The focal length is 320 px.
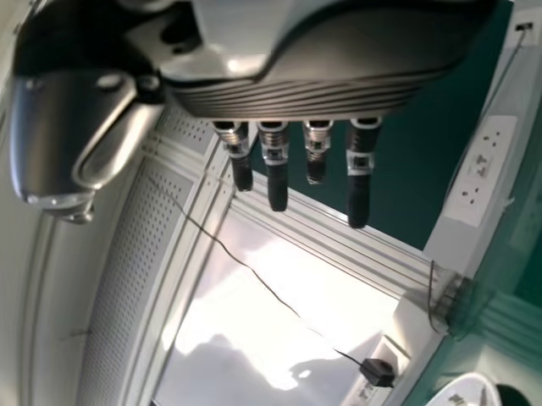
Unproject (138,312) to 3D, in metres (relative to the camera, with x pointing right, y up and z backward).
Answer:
(-0.417, -0.302, -0.799)

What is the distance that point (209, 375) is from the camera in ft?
2.440

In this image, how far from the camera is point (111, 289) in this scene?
852mm

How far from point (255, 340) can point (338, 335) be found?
0.201 metres

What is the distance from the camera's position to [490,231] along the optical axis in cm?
45.8

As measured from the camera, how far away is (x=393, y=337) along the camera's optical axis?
0.560m

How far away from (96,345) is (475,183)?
111.9cm

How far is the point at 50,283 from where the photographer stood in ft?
2.359

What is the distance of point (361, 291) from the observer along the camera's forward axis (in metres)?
0.647

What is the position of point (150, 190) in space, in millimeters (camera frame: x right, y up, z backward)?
(-389, 37, -847)

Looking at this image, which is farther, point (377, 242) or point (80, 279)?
point (80, 279)

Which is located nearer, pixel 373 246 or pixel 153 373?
pixel 373 246

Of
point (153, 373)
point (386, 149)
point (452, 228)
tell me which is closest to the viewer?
point (452, 228)

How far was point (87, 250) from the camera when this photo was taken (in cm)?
81.3

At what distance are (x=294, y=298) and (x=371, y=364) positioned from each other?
0.238m

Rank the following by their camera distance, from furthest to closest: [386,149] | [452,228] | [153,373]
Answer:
1. [153,373]
2. [386,149]
3. [452,228]

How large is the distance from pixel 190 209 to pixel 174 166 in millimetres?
134

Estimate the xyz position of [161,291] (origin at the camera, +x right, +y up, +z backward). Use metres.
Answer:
(-0.335, -0.230, -0.781)

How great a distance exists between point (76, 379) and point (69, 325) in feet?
0.787

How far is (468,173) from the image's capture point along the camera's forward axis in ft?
1.744

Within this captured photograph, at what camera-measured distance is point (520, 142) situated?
0.450 metres

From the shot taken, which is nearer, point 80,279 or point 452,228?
point 452,228

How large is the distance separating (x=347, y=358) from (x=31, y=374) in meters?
0.928
